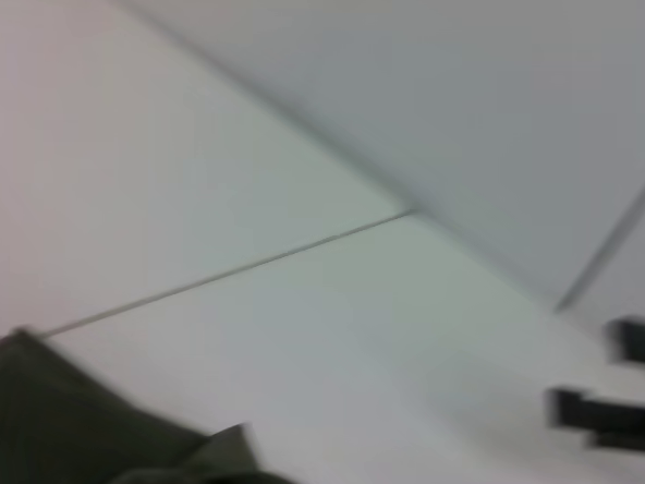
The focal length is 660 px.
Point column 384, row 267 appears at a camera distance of 0.594 m.
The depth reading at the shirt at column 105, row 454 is 0.305 m.
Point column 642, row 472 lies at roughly 0.495 m from the camera.
